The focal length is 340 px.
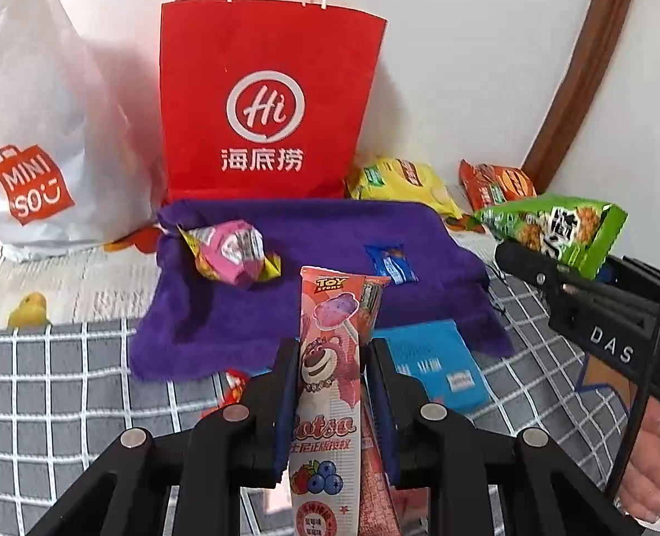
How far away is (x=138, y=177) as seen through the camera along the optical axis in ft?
1.129

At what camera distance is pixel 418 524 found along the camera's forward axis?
0.689 ft

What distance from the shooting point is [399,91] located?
0.461m

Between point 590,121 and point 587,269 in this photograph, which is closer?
point 587,269

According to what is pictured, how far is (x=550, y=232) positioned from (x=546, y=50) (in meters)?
0.550

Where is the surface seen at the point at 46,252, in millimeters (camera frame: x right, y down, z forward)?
(-351, -17, 313)

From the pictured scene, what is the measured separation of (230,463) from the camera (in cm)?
6.2

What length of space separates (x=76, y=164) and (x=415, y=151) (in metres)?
0.509

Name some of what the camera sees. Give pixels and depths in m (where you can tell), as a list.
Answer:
- long pink Lotso candy packet (330, 409): 0.096 m
- purple towel (328, 237): 0.424 m
- pink candy pack (234, 251): 0.288 m
- small blue packet (392, 262): 0.399 m
- white Miniso plastic bag (29, 138)
- red paper bag (267, 99): 0.325 m

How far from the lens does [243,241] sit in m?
0.301

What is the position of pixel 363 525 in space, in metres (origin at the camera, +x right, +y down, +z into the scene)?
(0.009, 0.070, 0.072)

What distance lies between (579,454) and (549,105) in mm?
630

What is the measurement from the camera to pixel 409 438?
0.071 m

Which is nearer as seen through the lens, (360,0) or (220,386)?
(220,386)

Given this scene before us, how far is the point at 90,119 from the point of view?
247 mm

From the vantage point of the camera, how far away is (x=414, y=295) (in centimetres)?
38.3

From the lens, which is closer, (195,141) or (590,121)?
(195,141)

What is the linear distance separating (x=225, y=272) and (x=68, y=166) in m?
0.201
